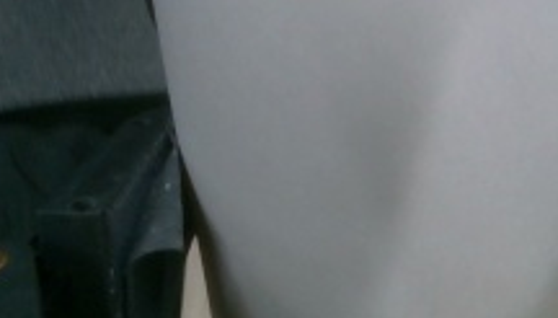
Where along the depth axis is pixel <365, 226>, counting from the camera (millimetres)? It's about 65mm away.
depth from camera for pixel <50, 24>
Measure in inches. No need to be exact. Looks like 43in.
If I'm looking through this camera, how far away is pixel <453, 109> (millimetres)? 58mm.
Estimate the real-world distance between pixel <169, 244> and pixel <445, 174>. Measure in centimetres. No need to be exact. Looks like 4cm.
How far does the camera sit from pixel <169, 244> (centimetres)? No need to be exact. Its depth is about 7cm.
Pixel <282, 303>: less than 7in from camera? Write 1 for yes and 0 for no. 1
